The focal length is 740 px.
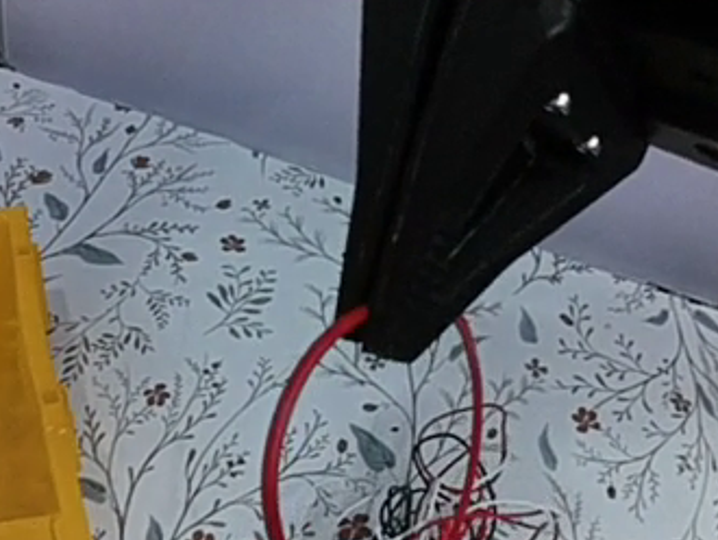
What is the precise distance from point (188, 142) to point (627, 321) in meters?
0.348

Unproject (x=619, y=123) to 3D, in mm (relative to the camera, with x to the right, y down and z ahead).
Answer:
(55, -31, 148)

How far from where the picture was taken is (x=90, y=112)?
0.550 metres

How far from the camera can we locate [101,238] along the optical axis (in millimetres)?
461

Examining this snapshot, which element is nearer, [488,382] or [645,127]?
[645,127]

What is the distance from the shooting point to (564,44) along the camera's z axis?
123 mm

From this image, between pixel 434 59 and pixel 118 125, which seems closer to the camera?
pixel 434 59

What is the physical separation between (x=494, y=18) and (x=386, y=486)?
0.294m

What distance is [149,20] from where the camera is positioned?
577 millimetres

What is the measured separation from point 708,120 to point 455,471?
0.283 metres

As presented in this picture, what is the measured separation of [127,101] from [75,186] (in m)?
0.174

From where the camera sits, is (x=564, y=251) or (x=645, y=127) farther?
(x=564, y=251)

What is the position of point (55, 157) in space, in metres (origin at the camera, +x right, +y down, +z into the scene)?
(-0.221, -0.079, 0.506)

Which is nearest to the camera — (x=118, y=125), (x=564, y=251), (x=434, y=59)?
(x=434, y=59)

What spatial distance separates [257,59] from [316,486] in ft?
1.143

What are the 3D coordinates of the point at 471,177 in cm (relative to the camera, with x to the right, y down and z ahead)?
(2.1, -1.7, 13.4)

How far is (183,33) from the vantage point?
57.5cm

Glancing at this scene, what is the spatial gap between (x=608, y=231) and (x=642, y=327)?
11.8 cm

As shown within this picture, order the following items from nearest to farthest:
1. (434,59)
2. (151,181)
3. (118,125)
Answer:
1. (434,59)
2. (151,181)
3. (118,125)

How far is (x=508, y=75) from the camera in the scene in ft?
0.411

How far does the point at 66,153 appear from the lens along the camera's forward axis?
1.682 feet

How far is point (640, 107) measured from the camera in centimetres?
14.9

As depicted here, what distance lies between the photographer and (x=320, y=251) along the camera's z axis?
49.2 centimetres
